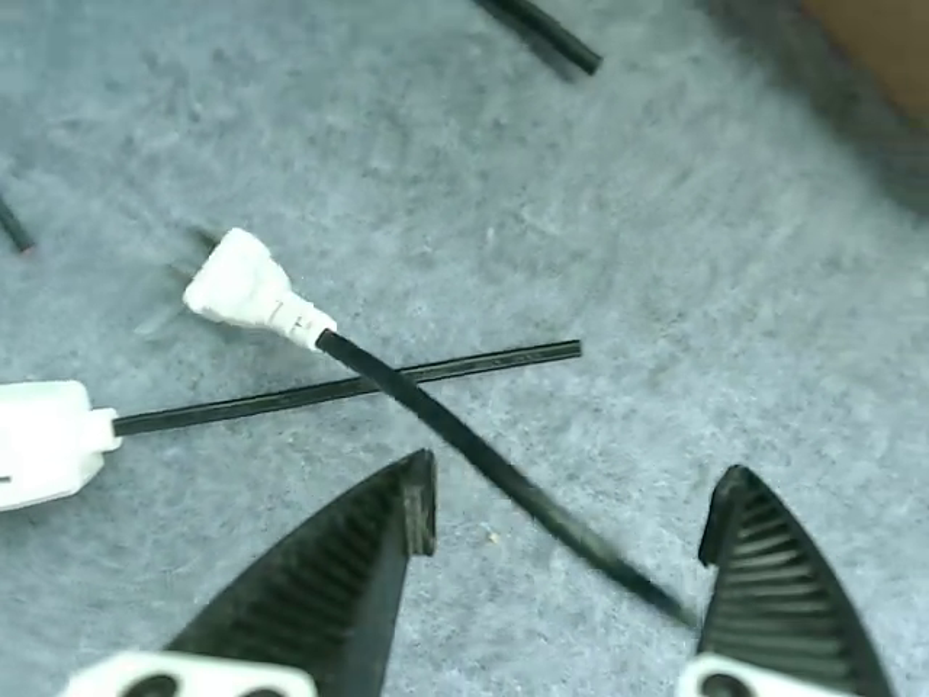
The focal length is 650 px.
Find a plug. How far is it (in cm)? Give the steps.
Position in the image: (240, 289)
Opposite edges: (206, 260), (315, 342)
Size in pixels = sqrt((315 - 206)^2 + (342 - 260)^2) = 136 px
True size ≈ 3.4 cm
Depth = focal length * true size / size in pixels = 650 * 3.4 / 136 = 16.2 cm
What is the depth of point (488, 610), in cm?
20.7
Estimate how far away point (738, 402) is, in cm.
20.6
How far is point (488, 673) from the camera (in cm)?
21.2
